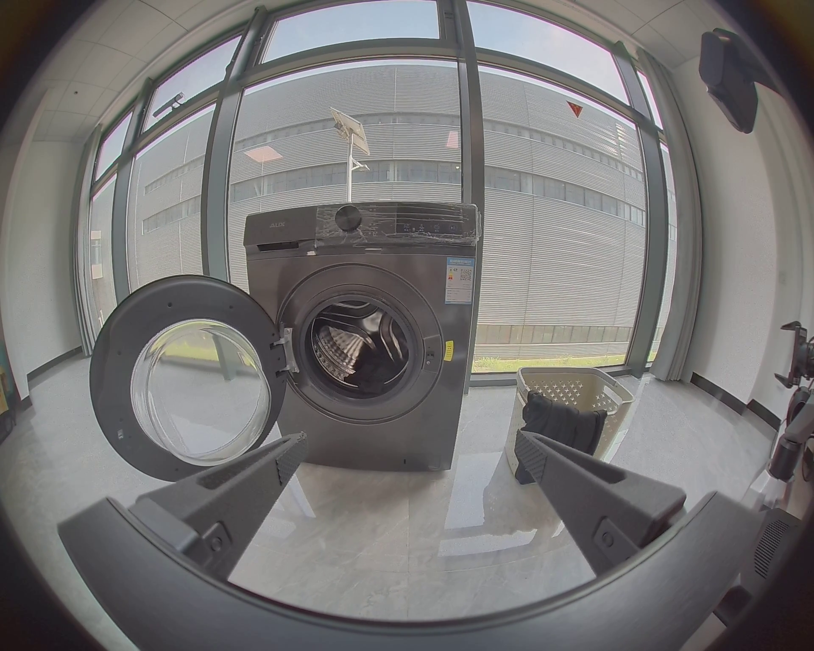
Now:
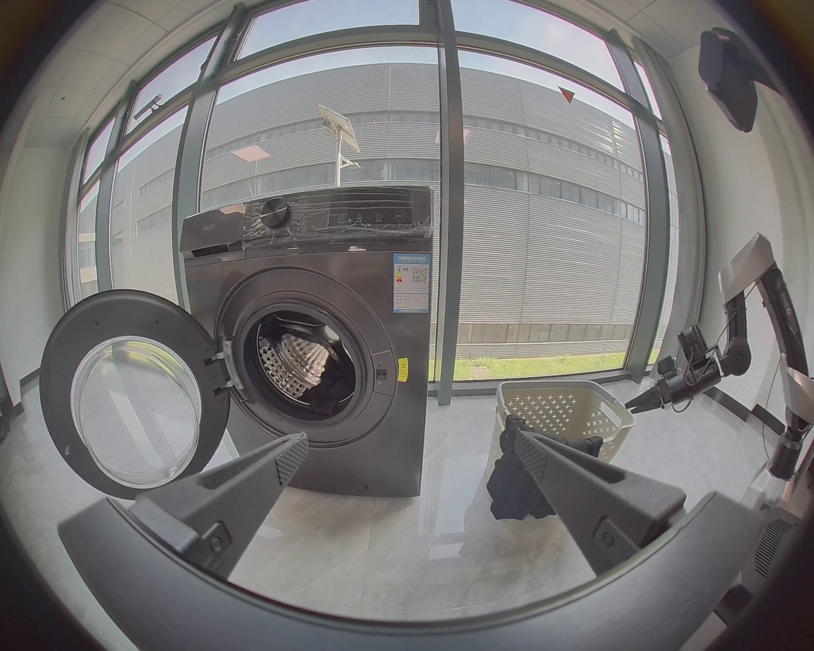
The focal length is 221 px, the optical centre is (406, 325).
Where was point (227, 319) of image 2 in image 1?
[291, 308]
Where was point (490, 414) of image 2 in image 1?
[505, 401]
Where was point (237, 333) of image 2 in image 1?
[300, 320]
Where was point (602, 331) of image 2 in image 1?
[605, 333]
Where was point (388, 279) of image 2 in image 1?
[442, 277]
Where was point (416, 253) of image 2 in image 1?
[464, 257]
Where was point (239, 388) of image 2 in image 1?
[294, 372]
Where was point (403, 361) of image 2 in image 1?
[450, 343]
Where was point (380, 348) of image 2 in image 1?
[431, 332]
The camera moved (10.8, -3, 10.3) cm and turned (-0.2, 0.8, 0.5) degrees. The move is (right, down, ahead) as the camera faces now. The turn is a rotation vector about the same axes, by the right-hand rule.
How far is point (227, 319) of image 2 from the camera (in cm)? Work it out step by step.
Match in image 1: (291, 308)
Lens distortion: too large to triangulate
Depth by eye ≈ 42.6 cm
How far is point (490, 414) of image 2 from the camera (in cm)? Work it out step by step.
Match in image 1: (505, 401)
Lens distortion: too large to triangulate
Depth by eye ≈ 100.0 cm
